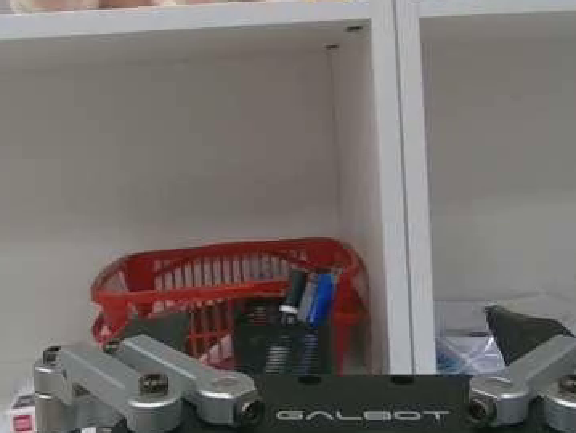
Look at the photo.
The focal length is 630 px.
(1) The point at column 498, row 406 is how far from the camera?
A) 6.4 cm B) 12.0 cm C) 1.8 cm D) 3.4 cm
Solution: B
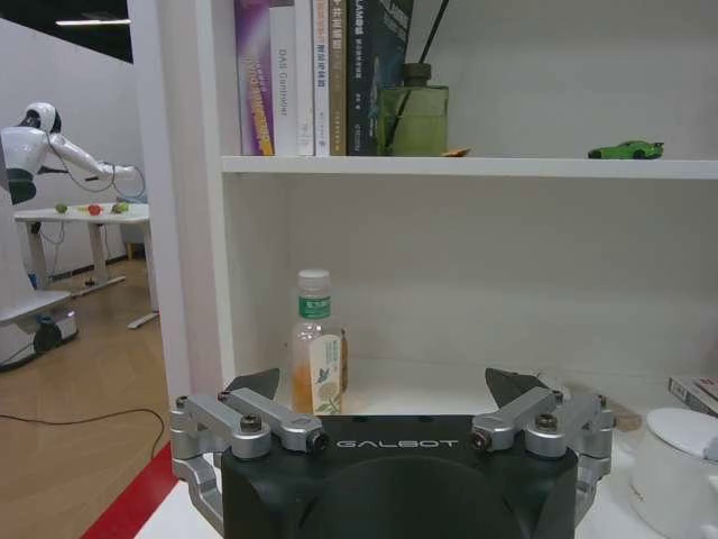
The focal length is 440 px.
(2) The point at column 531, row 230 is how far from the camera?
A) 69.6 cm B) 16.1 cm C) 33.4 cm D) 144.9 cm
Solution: A
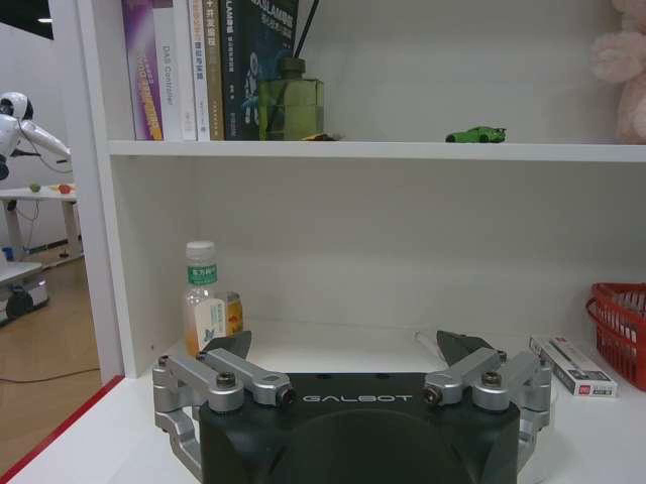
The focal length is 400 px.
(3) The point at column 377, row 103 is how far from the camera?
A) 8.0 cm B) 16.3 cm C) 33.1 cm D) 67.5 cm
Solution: D
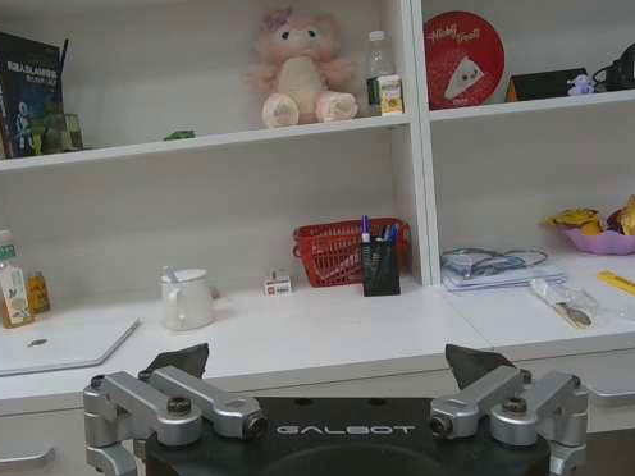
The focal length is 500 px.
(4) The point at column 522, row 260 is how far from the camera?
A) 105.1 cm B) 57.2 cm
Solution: A
